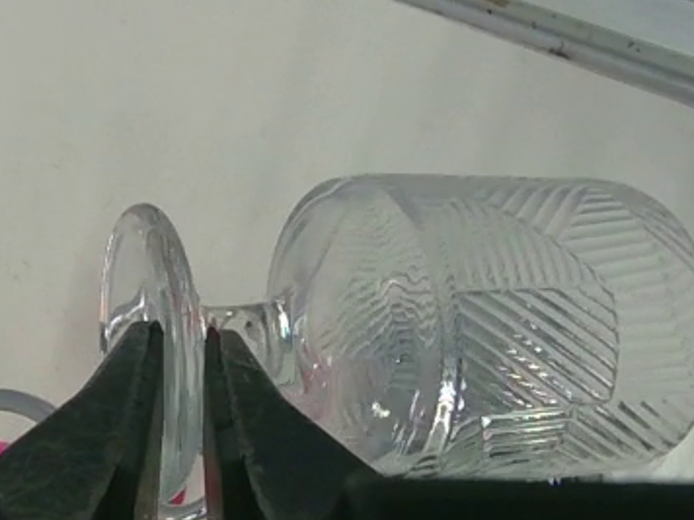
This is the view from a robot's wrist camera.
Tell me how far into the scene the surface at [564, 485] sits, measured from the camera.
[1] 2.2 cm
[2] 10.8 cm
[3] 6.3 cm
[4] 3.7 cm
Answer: [4]
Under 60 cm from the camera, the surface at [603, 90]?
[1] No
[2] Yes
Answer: [2]
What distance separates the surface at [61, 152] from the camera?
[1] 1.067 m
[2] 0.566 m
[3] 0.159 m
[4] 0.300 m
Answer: [2]
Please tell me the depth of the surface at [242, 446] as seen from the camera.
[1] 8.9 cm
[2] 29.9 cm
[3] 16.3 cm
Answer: [1]
